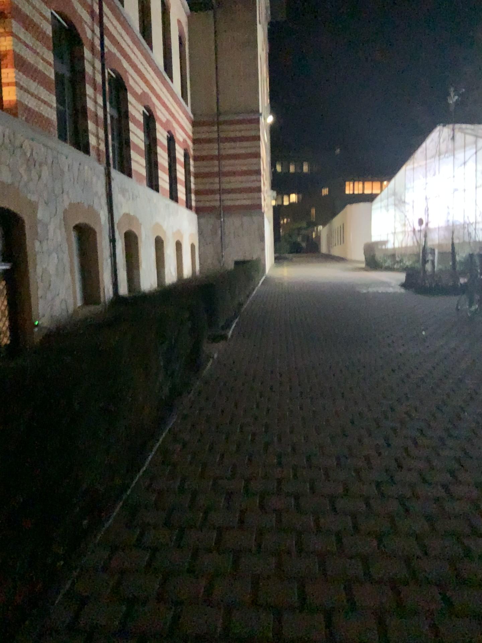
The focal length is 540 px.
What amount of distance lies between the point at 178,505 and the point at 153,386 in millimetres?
1636

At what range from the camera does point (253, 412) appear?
454cm

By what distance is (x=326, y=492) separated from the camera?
10.2ft

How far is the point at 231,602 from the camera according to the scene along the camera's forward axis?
7.05 feet

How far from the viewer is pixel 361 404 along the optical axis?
15.4 feet

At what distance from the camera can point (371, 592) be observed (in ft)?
7.29

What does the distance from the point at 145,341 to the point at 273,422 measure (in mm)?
1207

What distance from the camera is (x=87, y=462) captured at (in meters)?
3.07

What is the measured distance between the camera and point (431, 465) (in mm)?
3439

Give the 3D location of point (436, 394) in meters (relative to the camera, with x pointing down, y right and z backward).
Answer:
(0.73, 1.80, -4.89)

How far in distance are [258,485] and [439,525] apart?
1.02m

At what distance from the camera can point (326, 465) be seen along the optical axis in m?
3.47

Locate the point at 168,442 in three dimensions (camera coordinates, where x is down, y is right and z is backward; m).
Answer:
(0.93, -0.52, -3.89)

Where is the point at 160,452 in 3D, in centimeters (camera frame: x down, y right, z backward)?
(95, -55, -370)

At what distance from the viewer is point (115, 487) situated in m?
3.19

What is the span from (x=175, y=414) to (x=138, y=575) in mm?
2201

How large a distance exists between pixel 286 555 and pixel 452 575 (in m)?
0.73
